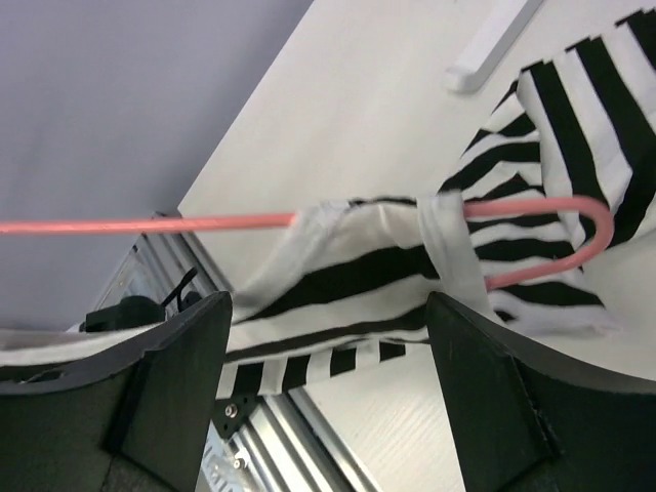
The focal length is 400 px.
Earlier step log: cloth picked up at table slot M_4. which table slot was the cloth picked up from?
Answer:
Slot M_4
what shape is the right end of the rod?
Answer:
It curves back on itself in a U-shaped hook.
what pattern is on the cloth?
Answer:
It has black and white stripes.
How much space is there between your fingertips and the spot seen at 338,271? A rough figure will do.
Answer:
15 mm
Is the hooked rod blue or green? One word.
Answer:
Pink
